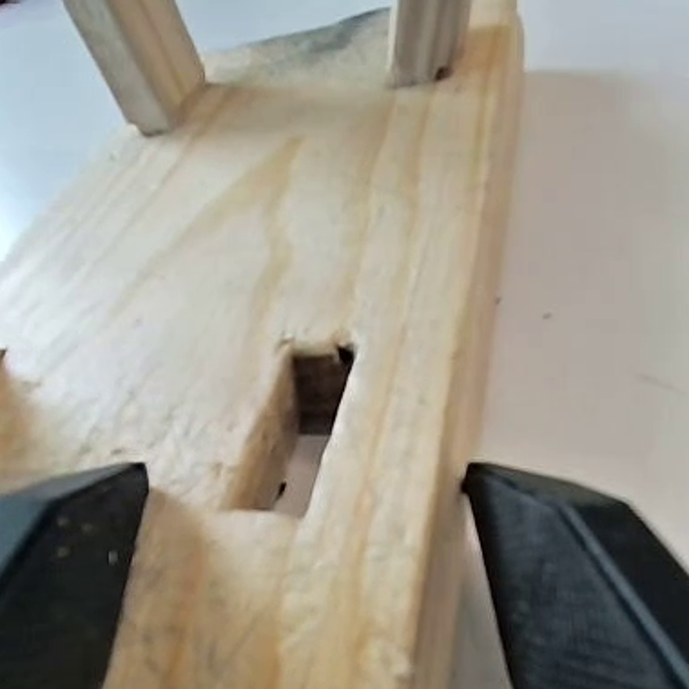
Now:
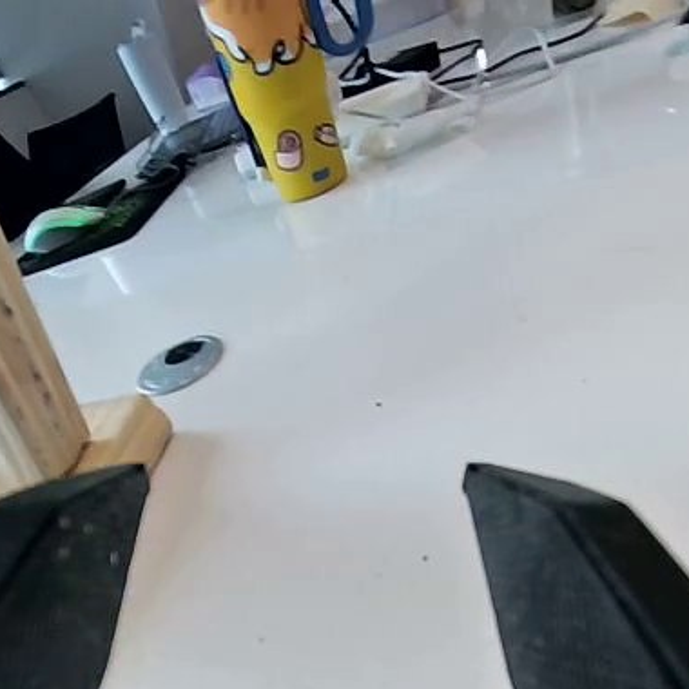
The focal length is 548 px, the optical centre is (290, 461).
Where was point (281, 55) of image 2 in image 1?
out of view
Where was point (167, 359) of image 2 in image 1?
out of view
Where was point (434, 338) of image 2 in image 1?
out of view
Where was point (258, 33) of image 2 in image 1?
out of view
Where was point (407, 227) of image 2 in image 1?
out of view
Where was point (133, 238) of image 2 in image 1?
out of view
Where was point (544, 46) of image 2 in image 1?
out of view
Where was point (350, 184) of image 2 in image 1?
out of view
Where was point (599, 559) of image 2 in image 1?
on the gripper
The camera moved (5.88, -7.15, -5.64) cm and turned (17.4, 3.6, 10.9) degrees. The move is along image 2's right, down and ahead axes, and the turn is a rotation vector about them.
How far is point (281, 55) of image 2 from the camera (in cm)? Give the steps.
Same point in image 1: out of view, so can't triangulate
Estimated depth ~ 43.4 cm
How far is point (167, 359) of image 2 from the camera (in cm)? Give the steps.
Same point in image 1: out of view, so can't triangulate
Estimated depth ~ 35.3 cm
